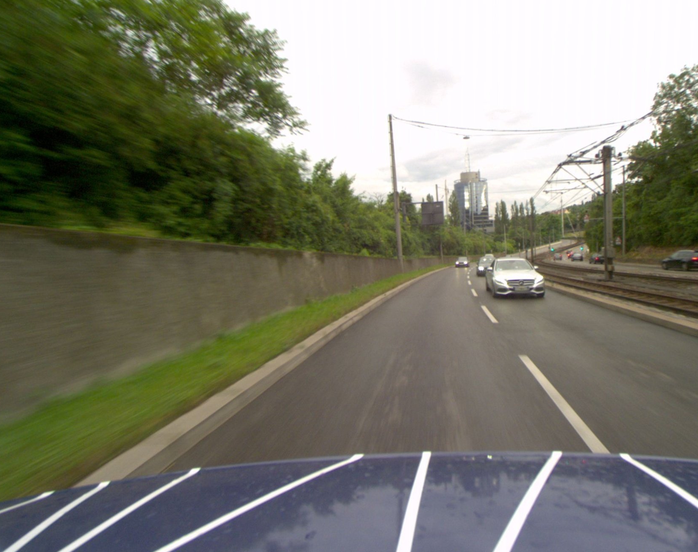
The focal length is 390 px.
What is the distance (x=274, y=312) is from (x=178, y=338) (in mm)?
3007

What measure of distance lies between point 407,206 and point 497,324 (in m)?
38.7

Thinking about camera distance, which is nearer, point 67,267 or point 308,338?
point 67,267

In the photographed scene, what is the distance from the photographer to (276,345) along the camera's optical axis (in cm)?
674

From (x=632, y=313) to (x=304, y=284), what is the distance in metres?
8.32

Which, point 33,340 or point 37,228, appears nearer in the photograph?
point 33,340

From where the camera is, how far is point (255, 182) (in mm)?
10633

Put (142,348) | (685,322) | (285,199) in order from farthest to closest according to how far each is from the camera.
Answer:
1. (285,199)
2. (685,322)
3. (142,348)

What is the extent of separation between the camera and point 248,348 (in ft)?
21.8

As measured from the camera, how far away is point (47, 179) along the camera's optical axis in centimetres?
735

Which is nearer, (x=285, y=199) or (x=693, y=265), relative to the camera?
(x=285, y=199)

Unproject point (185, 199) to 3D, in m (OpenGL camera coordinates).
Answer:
(-3.59, 1.80, -9.79)

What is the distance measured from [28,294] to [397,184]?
1006 inches

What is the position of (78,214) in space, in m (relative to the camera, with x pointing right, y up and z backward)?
(-3.99, 0.97, -6.87)

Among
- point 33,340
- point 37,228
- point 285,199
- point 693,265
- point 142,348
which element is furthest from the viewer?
point 693,265

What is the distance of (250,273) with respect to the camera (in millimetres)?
8146

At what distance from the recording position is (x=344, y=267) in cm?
1476

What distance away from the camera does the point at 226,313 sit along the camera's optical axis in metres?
7.18

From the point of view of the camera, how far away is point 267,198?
38.0 ft

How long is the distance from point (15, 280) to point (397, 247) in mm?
29498

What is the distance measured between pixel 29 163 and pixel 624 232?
5786 cm

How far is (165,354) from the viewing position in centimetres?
572

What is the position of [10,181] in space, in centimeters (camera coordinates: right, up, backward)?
(-407, 120, -574)
